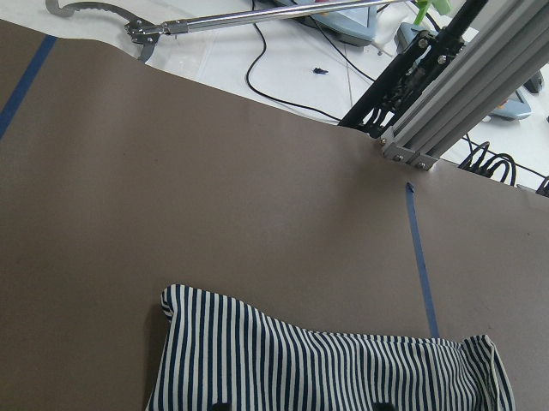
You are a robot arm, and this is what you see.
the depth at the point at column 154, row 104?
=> 38.8 cm
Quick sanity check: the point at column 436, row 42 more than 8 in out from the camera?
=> yes
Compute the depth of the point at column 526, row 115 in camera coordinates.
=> 88.9 cm
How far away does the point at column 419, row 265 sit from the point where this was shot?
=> 41.1 cm
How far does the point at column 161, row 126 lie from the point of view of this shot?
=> 37.8 cm
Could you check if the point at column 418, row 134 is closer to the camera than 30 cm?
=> no
